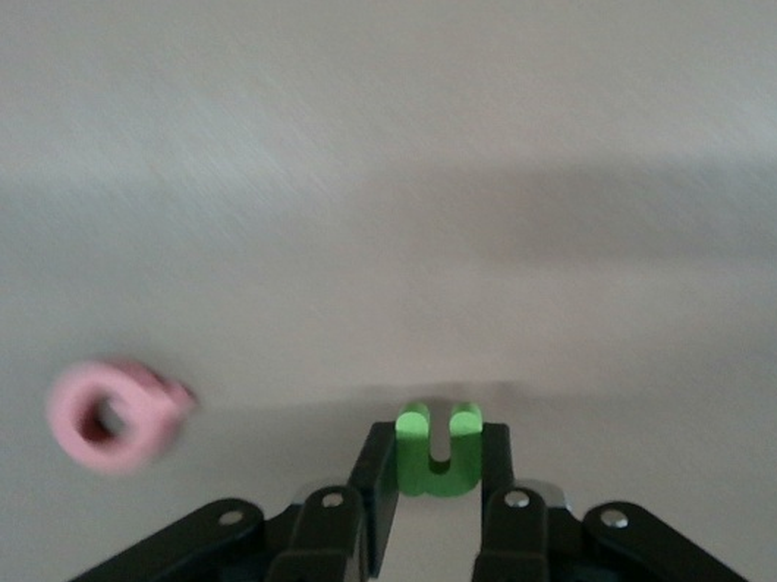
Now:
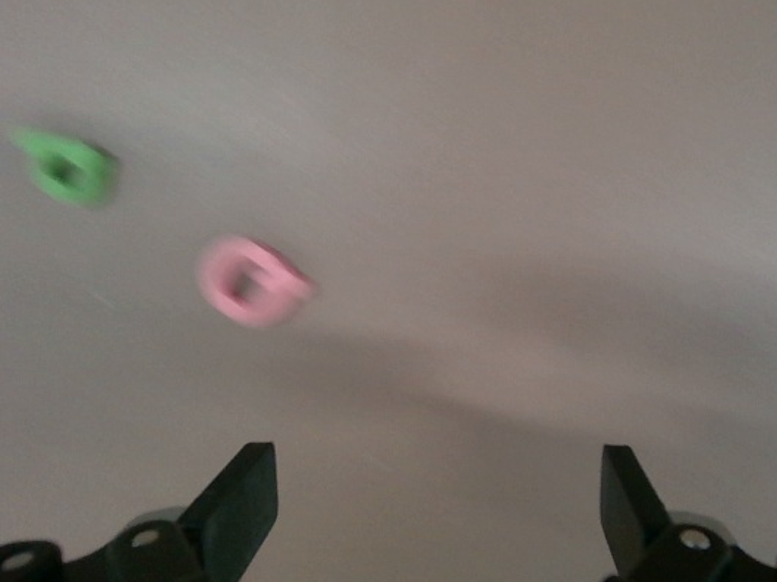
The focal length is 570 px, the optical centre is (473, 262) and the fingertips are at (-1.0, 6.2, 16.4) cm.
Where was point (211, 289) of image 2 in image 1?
[61, 440]
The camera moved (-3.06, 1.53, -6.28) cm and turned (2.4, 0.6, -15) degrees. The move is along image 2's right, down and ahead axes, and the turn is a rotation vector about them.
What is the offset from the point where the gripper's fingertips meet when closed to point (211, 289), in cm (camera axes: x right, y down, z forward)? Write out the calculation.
Match in image 1: (61, 440)
Lens distortion: small
Corrected for the turn = (61, 440) rotated by (-2.4, -0.6, 15) degrees = (12, 352)
Parallax in x = 12 - 211 = -199 px
Pixels from centre = 12 - 473 = -461 px
Depth = (focal length * move right - pixels from centre * move ahead) / parallax = (570 * (-3.06) - (-461) * (-6.28)) / (-199) = (-1744.2 - 2895.08) / (-199) = -4639.28 / (-199) = 23.3 cm
Right of the camera = (x - centre x) * depth / focal length = (211 - 473) * 23.3 / 570 = -10.7 cm
Down from the camera = (y - centre y) * depth / focal length = (289 - 262) * 23.3 / 570 = 1.1 cm
Offset = (right, down, depth) - fingertips = (-10.7, 1.1, 23.3) - (-1.0, 6.2, 16.4) = (-9.7, -5.1, 6.9) cm
If I closed now, would that point be between the fingertips? no
